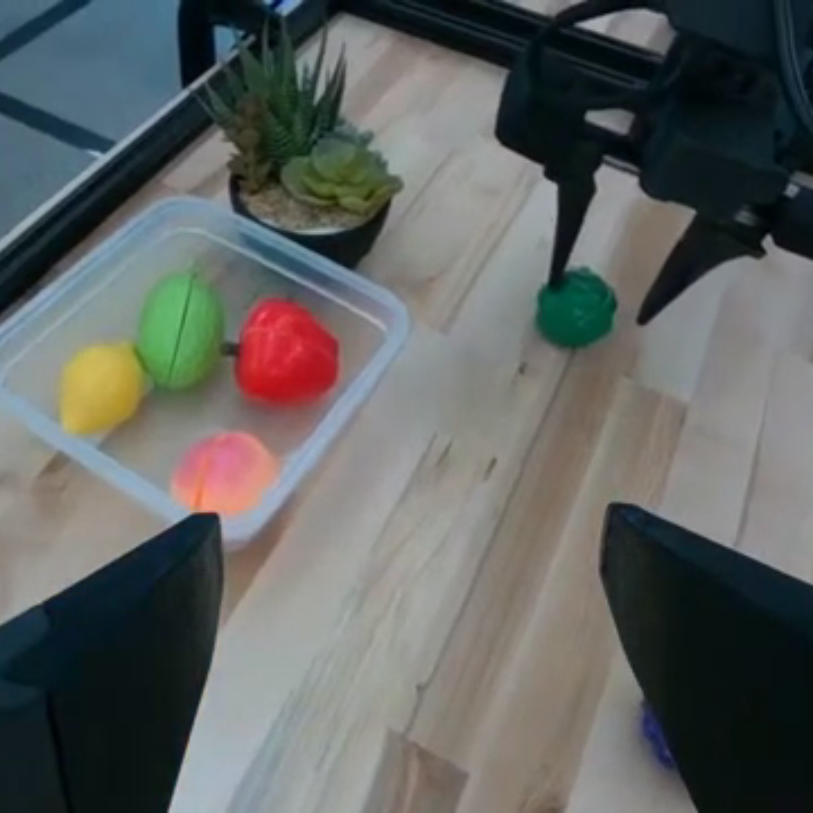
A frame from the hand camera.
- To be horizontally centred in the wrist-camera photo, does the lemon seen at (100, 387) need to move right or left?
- Right.
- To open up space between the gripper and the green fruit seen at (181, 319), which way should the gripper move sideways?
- Right.
